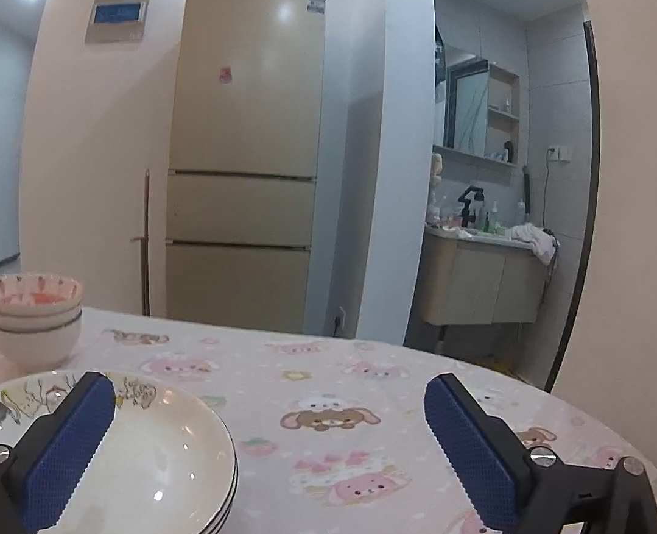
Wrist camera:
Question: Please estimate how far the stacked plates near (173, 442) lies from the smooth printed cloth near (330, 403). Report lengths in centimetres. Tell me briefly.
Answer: The stacked plates near (173, 442) and the smooth printed cloth near (330, 403) are 17.6 cm apart.

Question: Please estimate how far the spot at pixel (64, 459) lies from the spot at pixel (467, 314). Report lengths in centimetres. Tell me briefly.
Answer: The spot at pixel (64, 459) and the spot at pixel (467, 314) are 177.2 cm apart.

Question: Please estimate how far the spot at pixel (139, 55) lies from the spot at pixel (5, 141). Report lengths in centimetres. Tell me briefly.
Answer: The spot at pixel (139, 55) and the spot at pixel (5, 141) are 224.8 cm apart.

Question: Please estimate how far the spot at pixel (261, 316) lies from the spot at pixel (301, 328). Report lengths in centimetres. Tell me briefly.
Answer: The spot at pixel (261, 316) and the spot at pixel (301, 328) are 15.8 cm apart.

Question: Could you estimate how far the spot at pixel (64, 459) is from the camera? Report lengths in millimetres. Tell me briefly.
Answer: The camera sees the spot at pixel (64, 459) at a depth of 63 mm.

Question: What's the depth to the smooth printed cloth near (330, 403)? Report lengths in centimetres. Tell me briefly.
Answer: The range from the camera to the smooth printed cloth near (330, 403) is 37.3 cm.

